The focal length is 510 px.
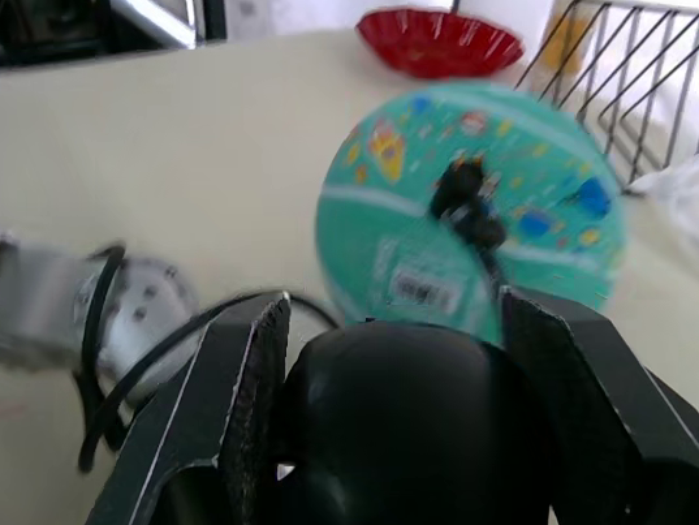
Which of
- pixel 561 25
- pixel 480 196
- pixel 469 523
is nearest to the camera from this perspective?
pixel 469 523

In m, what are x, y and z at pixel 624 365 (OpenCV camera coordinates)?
(0.036, 0.013, 0.065)

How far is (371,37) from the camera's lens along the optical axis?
74.7 cm

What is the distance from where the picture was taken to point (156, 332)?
23.8cm

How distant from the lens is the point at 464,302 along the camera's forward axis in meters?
0.23

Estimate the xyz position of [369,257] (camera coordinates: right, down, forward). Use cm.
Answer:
(0.9, -0.2, 24.7)

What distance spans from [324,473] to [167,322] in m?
0.19

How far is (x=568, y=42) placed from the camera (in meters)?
0.61

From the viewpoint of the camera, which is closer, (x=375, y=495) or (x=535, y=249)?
(x=375, y=495)

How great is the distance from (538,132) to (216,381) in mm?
219

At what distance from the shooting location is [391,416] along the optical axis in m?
0.07

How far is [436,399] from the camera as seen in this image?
0.07m

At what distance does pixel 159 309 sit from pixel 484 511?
8.27 inches

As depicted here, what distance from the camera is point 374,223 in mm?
242

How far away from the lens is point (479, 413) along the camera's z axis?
72 millimetres

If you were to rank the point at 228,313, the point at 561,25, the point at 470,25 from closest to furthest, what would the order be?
the point at 228,313, the point at 561,25, the point at 470,25

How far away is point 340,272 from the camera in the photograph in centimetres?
26.5

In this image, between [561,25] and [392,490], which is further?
[561,25]

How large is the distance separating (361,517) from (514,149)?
208mm

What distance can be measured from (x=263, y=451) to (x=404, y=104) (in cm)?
22.5

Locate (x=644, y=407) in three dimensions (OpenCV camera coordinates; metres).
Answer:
(0.035, 0.017, 0.060)

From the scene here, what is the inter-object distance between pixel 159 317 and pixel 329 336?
0.595 ft

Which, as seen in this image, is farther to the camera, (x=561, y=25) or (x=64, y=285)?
(x=561, y=25)
